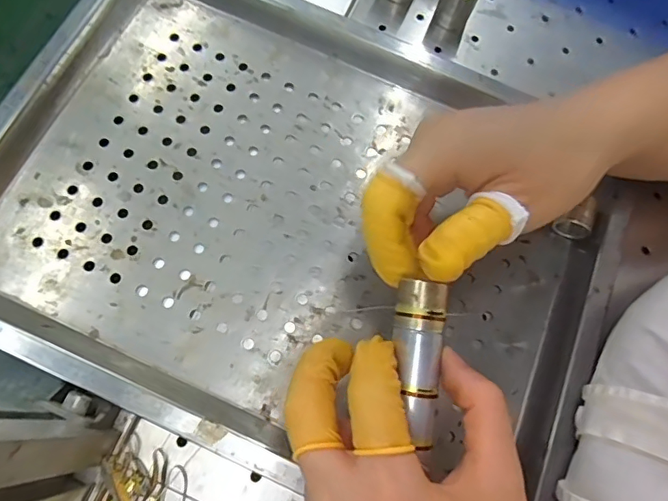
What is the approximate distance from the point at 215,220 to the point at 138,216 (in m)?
0.043

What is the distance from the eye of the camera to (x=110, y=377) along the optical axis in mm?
239

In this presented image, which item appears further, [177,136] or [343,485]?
[177,136]

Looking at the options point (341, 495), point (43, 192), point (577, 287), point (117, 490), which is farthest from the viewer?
point (577, 287)

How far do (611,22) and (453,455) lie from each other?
33.2cm

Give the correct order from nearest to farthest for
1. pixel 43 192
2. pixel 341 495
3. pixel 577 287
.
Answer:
pixel 341 495 < pixel 43 192 < pixel 577 287

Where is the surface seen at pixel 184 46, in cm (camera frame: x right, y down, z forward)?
(-9.5, -12.9, 31.7)

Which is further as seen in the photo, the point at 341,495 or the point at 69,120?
the point at 69,120

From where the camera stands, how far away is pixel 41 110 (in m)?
0.281

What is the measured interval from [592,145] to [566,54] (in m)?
0.167

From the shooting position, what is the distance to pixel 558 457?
0.820ft

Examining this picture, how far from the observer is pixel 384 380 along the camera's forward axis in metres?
0.182

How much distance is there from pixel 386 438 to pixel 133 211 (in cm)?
19.1

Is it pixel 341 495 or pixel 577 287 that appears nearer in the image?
pixel 341 495

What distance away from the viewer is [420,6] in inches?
13.72

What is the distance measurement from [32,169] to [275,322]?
16.3cm

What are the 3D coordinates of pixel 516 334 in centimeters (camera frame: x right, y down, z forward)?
(9.9, 4.5, 28.4)

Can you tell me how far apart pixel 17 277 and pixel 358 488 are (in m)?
0.208

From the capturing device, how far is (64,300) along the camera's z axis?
262 millimetres

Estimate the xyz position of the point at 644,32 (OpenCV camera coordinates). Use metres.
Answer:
(0.221, -0.155, 0.369)

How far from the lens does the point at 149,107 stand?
11.87 inches

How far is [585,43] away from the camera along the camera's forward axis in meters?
0.357

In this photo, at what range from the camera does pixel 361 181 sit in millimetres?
301
